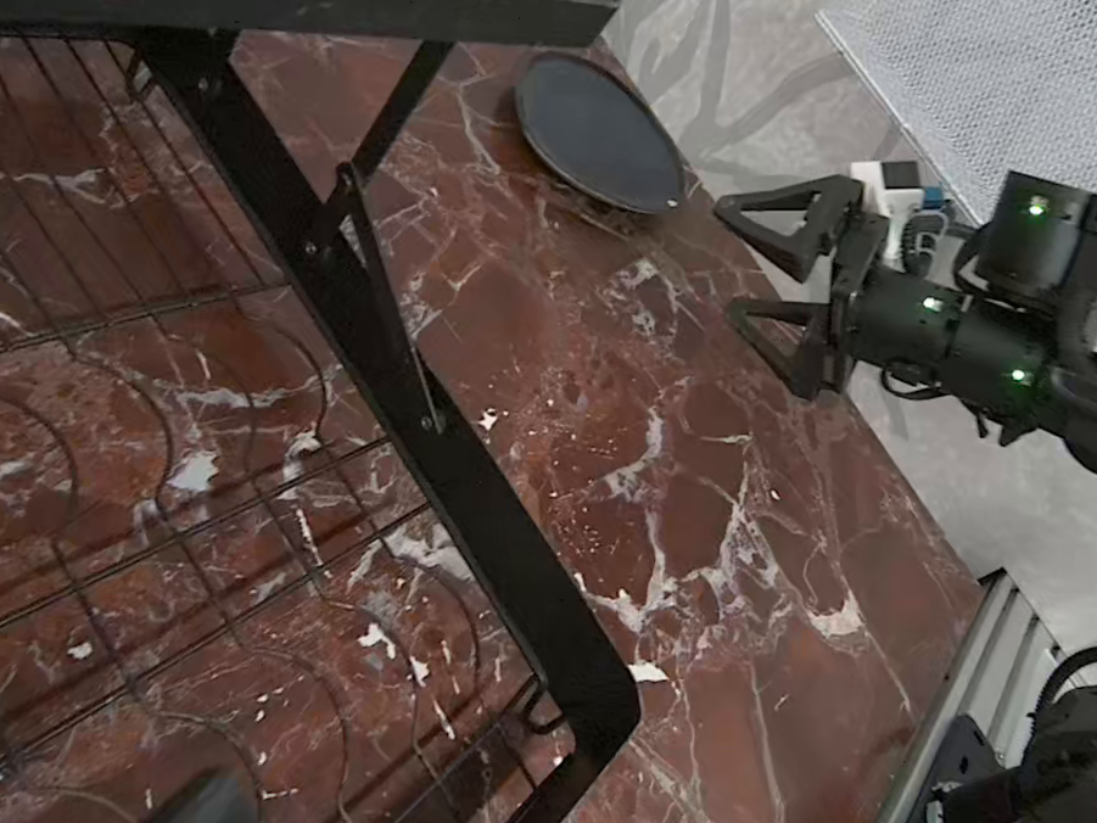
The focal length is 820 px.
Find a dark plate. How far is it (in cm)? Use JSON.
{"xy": [597, 134], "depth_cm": 71.9}
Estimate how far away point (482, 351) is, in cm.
49.9
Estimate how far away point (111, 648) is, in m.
0.30
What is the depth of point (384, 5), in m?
0.19
